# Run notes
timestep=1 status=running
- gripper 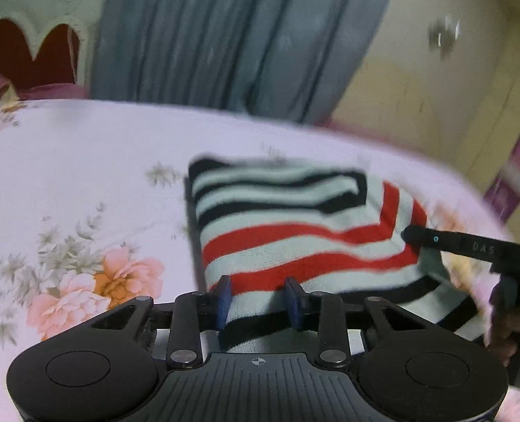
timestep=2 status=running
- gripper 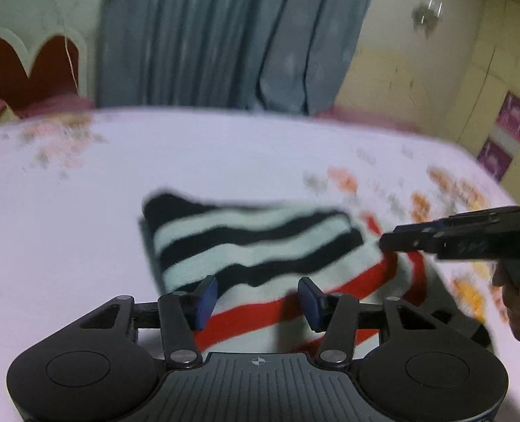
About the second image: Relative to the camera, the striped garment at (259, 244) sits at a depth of 19 cm.
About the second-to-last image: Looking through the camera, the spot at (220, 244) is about 18 cm away.
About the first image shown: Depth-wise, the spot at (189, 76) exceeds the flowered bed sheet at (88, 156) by 98 cm.
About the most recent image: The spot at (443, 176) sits 45 cm from the camera.
